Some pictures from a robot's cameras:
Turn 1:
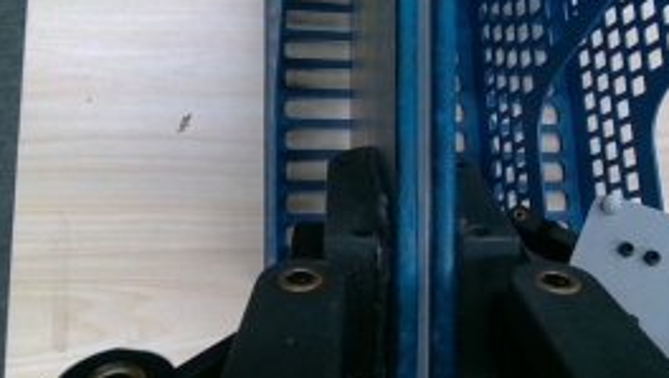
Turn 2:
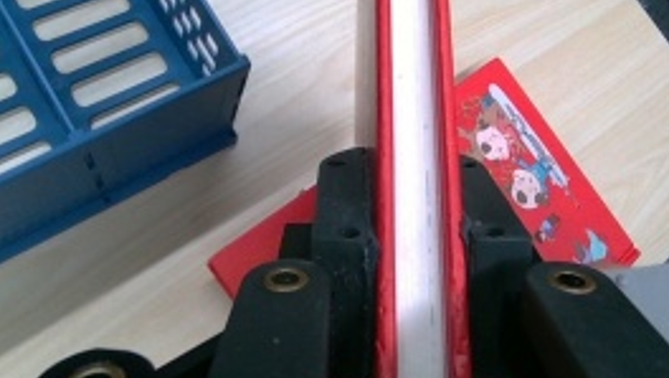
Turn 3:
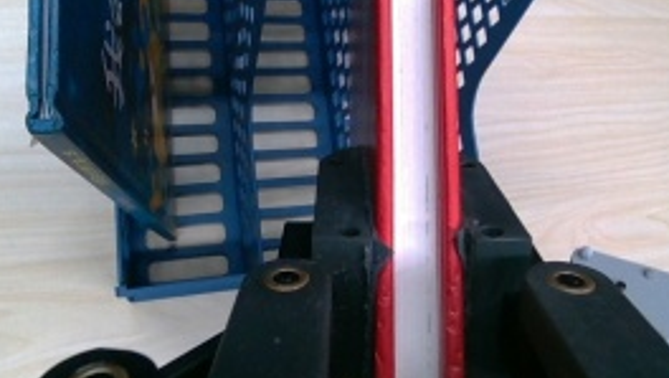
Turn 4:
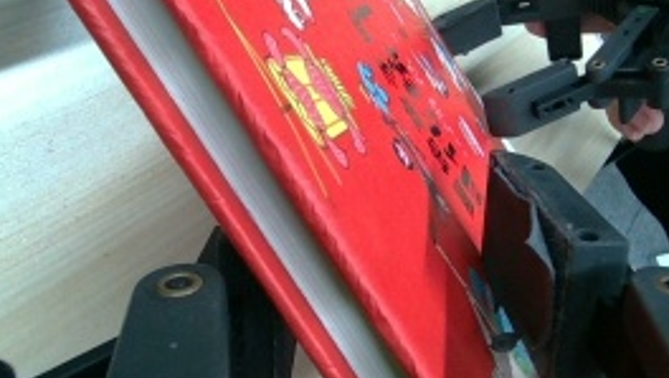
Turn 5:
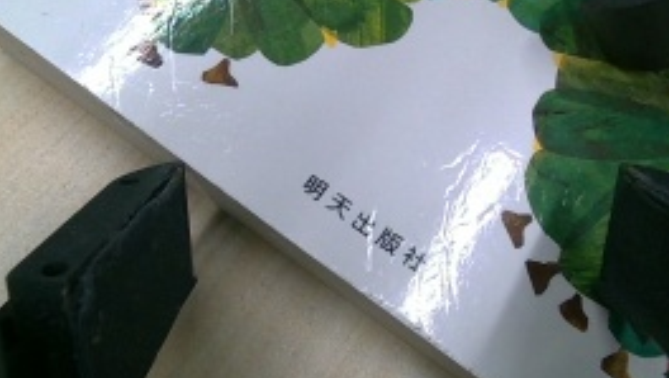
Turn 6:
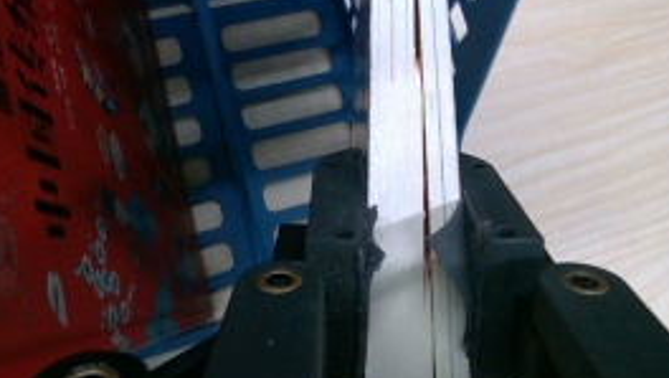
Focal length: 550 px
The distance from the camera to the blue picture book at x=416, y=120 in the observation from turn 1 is 7.8 cm.
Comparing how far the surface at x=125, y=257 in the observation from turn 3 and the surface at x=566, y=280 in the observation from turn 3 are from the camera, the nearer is the surface at x=566, y=280 in the observation from turn 3.
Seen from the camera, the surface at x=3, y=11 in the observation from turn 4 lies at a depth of 19.6 cm.
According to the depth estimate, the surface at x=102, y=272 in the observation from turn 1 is 37.3 cm from the camera.
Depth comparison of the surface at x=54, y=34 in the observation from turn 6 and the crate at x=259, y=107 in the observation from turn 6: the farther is the crate at x=259, y=107 in the observation from turn 6.
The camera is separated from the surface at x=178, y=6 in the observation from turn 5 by 10.5 cm.
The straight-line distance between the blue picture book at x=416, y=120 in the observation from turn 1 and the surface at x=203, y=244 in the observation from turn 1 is 32.9 cm.
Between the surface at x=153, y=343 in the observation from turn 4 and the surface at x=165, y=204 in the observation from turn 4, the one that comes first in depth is the surface at x=153, y=343 in the observation from turn 4.
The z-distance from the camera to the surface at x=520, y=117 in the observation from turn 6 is 33.1 cm.
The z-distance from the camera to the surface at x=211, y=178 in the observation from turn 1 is 39.5 cm.
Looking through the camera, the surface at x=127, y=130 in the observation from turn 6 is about 21.4 cm away.
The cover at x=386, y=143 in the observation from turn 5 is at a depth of 10.2 cm.
